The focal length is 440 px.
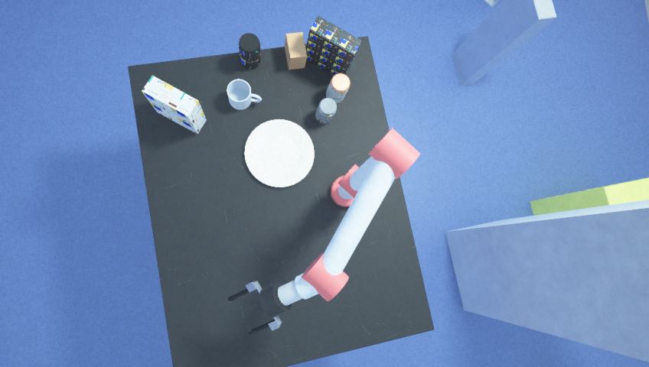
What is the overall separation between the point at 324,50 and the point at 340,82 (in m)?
0.115

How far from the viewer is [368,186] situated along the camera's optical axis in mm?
1006

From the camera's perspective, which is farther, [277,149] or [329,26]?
[277,149]

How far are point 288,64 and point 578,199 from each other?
1617mm

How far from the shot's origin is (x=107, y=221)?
7.342 feet

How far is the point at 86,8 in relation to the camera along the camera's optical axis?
7.852ft

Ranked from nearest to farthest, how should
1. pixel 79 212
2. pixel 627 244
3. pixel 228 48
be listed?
pixel 627 244 → pixel 79 212 → pixel 228 48

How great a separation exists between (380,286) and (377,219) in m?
0.228

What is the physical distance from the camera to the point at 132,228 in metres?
2.250

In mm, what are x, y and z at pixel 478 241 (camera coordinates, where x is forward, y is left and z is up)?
(2120, -746, -279)

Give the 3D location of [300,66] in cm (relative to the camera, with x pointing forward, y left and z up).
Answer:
(155.4, 8.5, 41.4)

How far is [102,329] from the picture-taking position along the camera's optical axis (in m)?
2.156

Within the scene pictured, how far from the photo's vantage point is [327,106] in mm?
1448

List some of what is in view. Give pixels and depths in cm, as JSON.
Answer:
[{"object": "box", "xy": [295, 50], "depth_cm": 147.3}, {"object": "mug", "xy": [241, 93], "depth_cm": 152.0}]

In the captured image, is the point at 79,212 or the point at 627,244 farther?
the point at 79,212

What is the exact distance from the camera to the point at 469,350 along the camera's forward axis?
239.4 cm

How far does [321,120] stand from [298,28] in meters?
1.246

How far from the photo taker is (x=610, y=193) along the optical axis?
2.015 meters
